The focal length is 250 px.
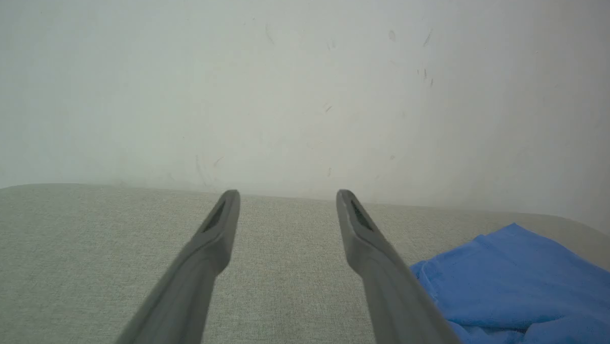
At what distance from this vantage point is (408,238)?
0.338 m

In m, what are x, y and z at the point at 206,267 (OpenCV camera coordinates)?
(-0.030, 0.029, 0.075)

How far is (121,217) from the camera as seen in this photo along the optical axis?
29.0cm

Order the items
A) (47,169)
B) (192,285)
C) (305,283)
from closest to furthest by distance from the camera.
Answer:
(192,285) < (305,283) < (47,169)

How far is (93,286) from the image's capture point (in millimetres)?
202

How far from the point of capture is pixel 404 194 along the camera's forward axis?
567mm

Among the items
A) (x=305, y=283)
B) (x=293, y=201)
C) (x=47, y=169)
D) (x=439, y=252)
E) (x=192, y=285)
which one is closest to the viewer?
(x=192, y=285)

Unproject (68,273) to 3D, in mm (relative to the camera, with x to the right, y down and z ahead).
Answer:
(-208, 89, 209)

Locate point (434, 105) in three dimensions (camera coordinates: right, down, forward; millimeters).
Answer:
(244, -124, 474)

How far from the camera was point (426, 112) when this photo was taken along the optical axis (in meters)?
0.478

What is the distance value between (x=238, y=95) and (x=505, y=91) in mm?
501

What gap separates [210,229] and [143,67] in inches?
16.87

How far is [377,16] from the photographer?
39.1 cm

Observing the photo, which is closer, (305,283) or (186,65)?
(305,283)

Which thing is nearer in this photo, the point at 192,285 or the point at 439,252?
the point at 192,285

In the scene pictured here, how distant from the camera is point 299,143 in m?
0.485

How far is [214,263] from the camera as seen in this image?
0.081 meters

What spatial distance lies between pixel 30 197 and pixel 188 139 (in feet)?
0.757

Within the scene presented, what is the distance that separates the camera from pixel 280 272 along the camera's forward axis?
24.6 cm

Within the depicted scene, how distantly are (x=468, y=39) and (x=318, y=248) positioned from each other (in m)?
0.433

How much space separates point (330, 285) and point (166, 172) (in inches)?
15.62

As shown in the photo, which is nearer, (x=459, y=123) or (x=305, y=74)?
(x=305, y=74)

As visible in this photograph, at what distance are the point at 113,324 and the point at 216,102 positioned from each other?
0.344 meters
